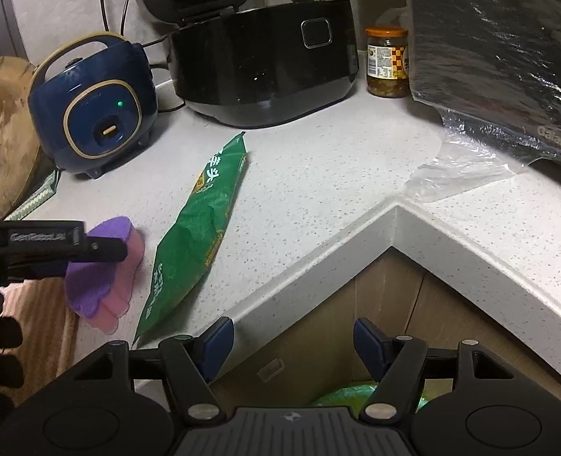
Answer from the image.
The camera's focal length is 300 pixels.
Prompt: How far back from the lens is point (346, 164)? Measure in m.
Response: Point (346, 164) sits about 0.307 m away.

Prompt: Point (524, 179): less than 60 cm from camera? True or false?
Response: true

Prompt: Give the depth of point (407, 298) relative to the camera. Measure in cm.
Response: Point (407, 298) sits about 31.7 cm away.

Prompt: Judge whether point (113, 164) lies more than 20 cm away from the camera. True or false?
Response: true

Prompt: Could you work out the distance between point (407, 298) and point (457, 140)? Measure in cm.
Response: Straight line: 19.5 cm.

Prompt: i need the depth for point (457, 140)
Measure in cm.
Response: Somewhere near 29.4 cm.

